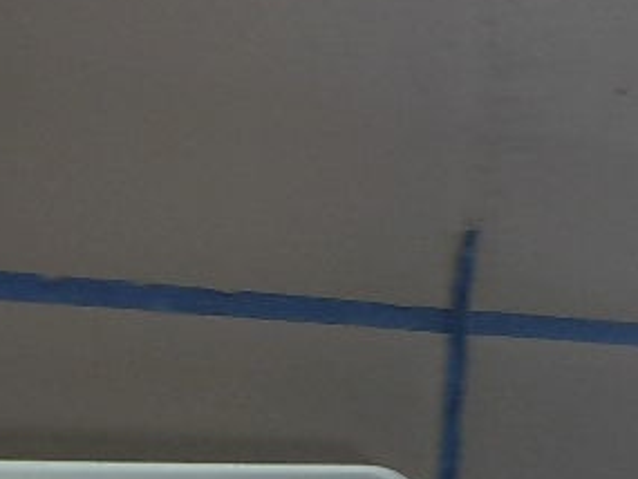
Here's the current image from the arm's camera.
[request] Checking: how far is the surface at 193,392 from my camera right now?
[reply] Estimated at 38.6 centimetres.
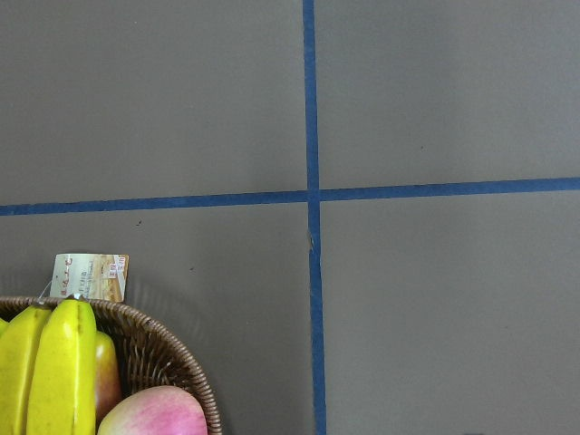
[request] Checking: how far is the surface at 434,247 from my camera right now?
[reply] Estimated at 34.6 centimetres.
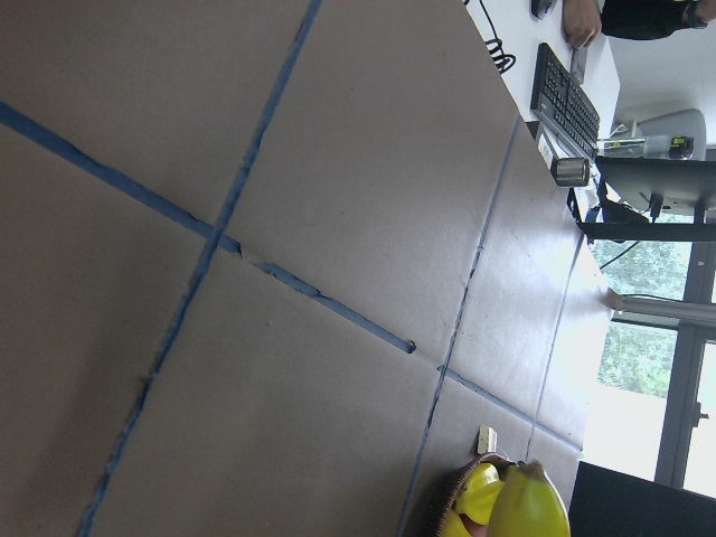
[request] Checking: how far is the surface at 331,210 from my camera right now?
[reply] Estimated at 46.8 centimetres.
